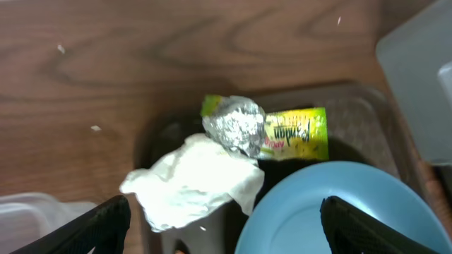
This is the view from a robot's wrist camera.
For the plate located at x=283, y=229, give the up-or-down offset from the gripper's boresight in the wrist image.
Offset is 12.1 centimeters down.
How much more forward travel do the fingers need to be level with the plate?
Still 9.0 centimeters.
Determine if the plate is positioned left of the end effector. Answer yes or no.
No.
